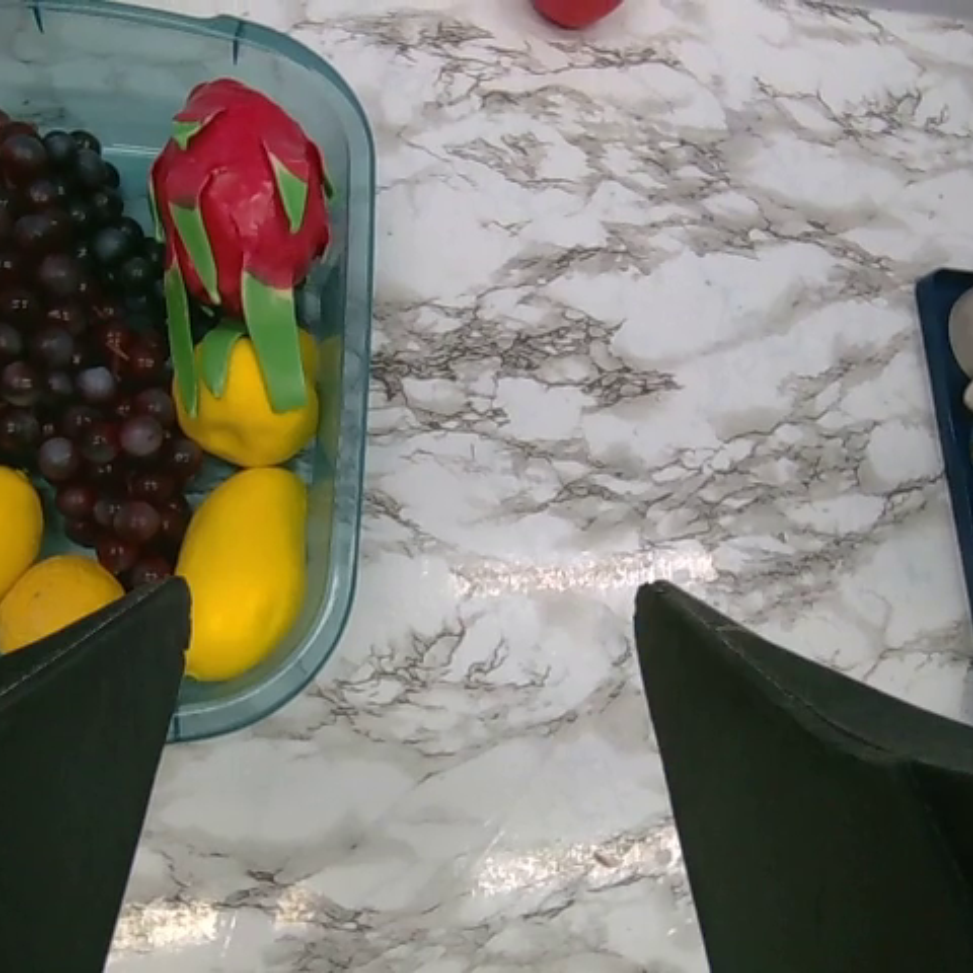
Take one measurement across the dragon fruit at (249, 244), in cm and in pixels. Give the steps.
Real size ≈ 8.3 cm
Edges: (167, 248), (327, 242)
Apparent size = √((327 − 167)² + (248 − 242)²) = 160 px
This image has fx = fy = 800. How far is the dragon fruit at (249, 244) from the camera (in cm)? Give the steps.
Depth = focal length × real size / apparent size = 800 × 8.3 / 160 = 41.5 cm
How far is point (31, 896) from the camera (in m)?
0.09
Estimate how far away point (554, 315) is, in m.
0.51
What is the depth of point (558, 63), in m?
0.56
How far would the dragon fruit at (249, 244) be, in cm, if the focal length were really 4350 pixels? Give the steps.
Depth = focal length × real size / apparent size = 4350 × 8.3 / 160 = 225.7 cm
